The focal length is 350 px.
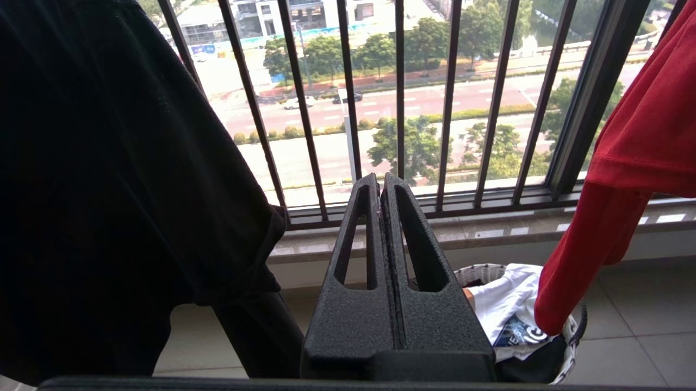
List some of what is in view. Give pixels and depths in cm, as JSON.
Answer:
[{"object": "white printed garment", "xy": [505, 309], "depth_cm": 90.9}, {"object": "pale tiled floor", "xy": [642, 320], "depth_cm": 117.3}, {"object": "white woven laundry basket", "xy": [571, 347], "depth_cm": 82.4}]

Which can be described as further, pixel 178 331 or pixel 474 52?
pixel 178 331

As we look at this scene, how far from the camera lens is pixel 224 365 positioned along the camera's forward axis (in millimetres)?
1264

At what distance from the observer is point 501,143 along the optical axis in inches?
42.81

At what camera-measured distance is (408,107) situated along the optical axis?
99.8 cm

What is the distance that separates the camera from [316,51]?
0.896 meters

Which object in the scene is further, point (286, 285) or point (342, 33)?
point (286, 285)

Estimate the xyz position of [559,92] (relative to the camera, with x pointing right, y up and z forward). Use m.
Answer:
(0.599, 0.305, 0.991)

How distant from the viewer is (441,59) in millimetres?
907

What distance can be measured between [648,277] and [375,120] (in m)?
1.166

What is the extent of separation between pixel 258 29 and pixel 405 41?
36.5 cm

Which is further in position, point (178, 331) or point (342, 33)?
point (178, 331)

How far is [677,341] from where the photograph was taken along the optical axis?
1.117 meters

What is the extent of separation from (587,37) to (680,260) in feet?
3.129

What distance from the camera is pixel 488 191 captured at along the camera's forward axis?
1206 mm

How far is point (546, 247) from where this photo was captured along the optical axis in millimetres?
1199

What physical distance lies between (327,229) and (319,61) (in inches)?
23.15

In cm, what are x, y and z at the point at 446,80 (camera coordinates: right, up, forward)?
(26.1, 31.9, 93.9)
